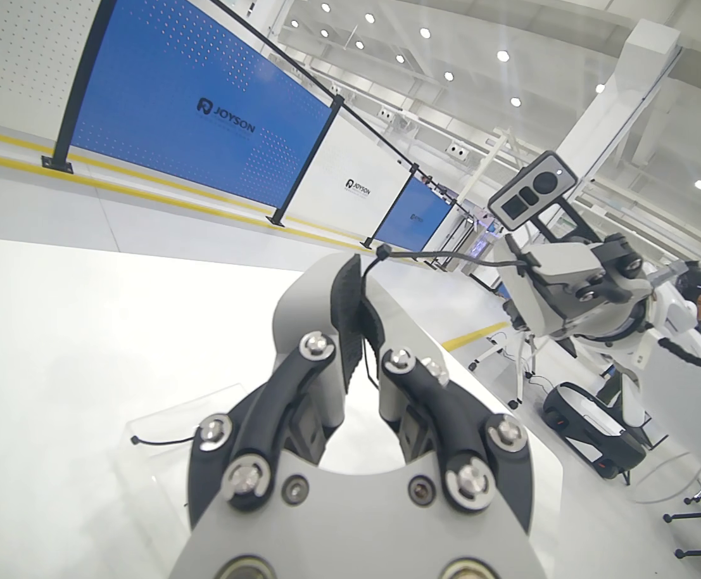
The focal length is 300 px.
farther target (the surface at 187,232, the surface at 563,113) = surface at 563,113
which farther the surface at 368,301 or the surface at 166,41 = surface at 166,41
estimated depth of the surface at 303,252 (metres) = 2.49
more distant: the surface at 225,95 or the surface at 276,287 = surface at 225,95
